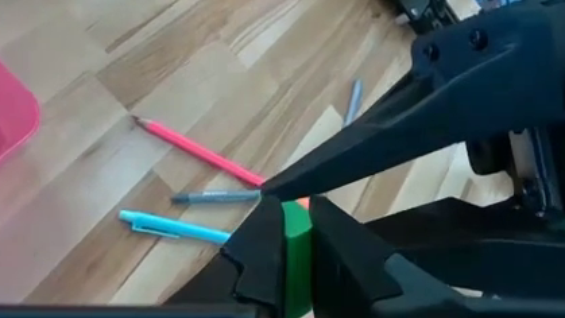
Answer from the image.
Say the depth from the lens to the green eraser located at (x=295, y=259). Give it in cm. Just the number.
9.2
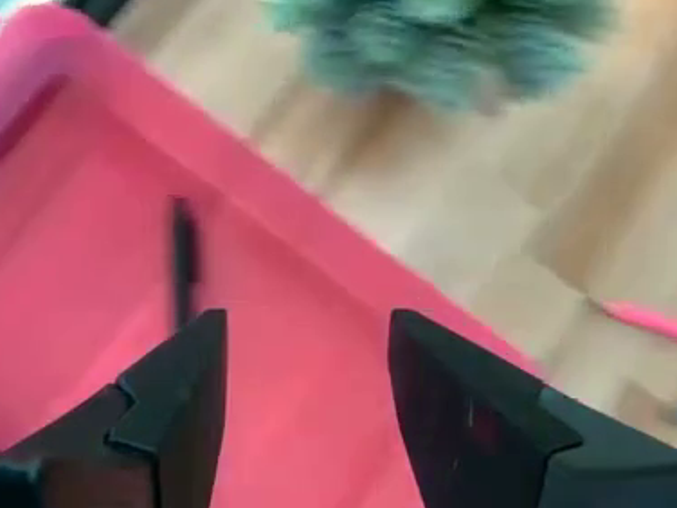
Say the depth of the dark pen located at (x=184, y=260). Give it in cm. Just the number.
27.0
